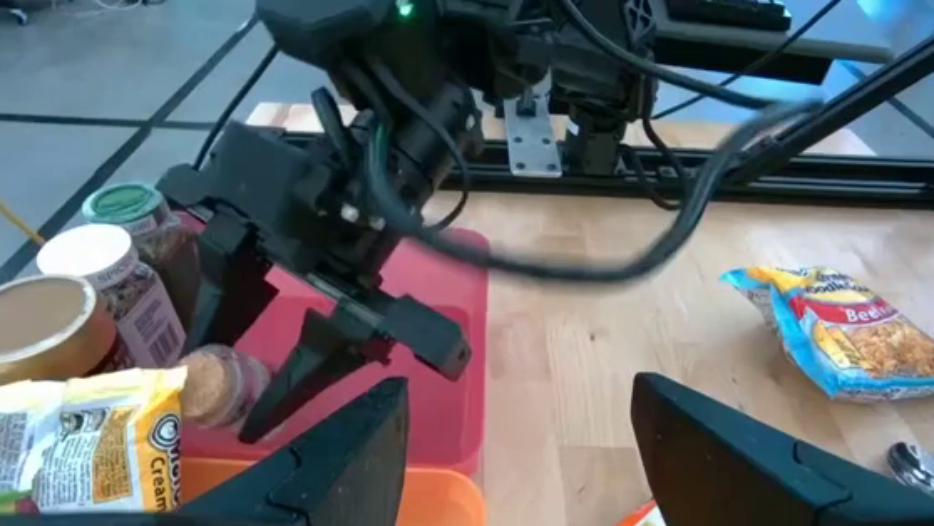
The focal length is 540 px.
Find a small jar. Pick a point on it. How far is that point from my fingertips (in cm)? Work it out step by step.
Where the fingertips would meet: at (516, 391), depth ≈ 11.0 cm
Small jar: at (225, 372), depth ≈ 24.7 cm
Ahead = object depth − fingertip depth = 24.7 − 11.0 = 13.7 cm
Right of the fingertips ≈ -12.0 cm
Down from the fingertips ≈ 1.6 cm
Total distance = √(ahead² + right² + down²) = √(13.7² + (-12.0)² + 1.6²) = 18.3 cm
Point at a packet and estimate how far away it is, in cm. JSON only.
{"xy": [854, 342], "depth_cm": 34.9}
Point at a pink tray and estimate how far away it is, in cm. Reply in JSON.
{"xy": [449, 285], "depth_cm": 41.9}
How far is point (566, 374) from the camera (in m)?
0.378
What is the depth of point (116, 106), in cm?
249.3
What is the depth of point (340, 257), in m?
0.253
